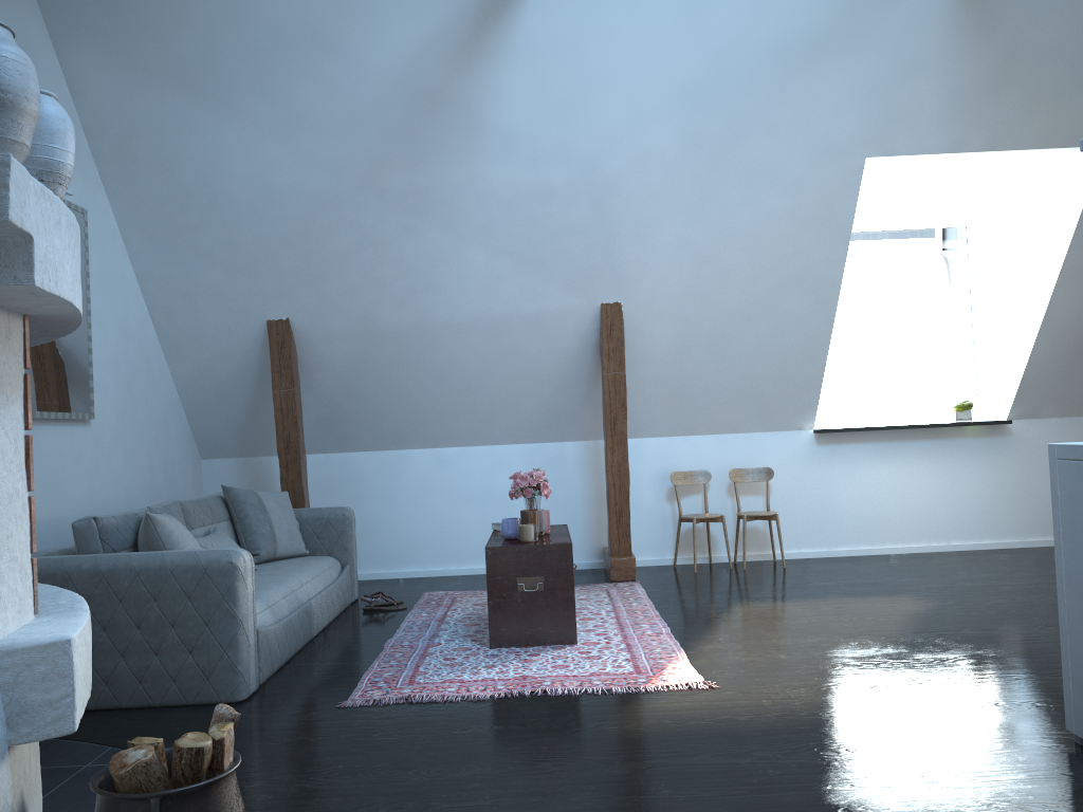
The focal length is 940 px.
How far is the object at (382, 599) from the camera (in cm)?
585.2
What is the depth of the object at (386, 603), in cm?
569.5
